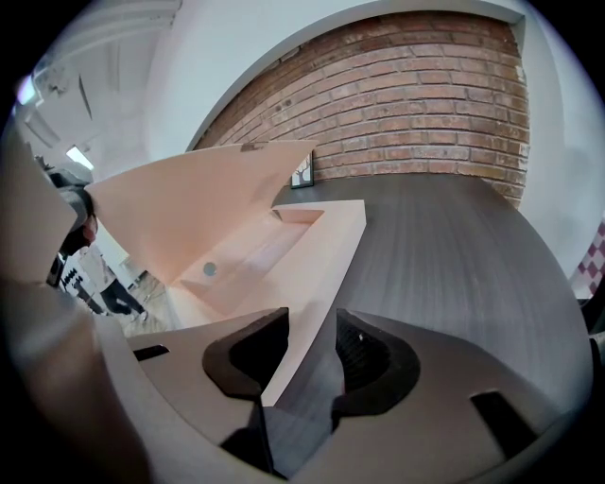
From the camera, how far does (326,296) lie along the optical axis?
152mm

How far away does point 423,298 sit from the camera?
0.13 metres

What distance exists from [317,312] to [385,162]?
25.24 inches

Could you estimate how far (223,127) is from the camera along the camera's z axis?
2.625 feet

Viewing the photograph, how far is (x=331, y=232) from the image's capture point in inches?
7.72

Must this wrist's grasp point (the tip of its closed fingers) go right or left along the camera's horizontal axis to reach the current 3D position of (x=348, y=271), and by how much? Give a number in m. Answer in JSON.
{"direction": "right", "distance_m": 0.063}

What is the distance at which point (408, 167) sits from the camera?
479 millimetres

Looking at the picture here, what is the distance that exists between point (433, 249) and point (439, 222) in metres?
0.09

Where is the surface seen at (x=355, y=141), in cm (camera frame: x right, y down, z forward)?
(19.9, -43.3, 52.7)

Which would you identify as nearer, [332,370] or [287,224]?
[332,370]

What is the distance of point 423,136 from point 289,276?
0.67 m

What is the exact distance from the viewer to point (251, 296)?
12.7 cm

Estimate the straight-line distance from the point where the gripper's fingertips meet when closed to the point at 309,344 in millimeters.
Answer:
61

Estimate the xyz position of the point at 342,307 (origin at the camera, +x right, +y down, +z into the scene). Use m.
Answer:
(0.039, 0.080, 0.160)

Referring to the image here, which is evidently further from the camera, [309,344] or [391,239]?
[391,239]

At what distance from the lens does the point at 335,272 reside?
0.16m

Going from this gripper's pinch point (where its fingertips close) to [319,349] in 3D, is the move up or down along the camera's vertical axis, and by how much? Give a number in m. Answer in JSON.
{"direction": "down", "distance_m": 0.059}

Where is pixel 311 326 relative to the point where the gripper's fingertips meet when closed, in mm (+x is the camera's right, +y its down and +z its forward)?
(9, 33, 24)

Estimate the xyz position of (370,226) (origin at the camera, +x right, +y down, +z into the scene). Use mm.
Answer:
(123, -30, 278)

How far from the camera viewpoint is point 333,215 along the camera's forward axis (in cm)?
23.7

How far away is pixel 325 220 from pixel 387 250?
0.11 m

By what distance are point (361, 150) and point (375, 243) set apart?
51.6 cm

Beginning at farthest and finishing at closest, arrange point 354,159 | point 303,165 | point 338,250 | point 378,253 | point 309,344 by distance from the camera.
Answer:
point 303,165, point 354,159, point 378,253, point 338,250, point 309,344

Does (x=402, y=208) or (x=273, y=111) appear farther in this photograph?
(x=273, y=111)

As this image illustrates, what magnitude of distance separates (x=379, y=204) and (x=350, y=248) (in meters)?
0.21

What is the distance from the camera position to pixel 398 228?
24.6cm

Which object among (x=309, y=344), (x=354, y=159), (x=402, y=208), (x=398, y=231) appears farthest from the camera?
(x=354, y=159)
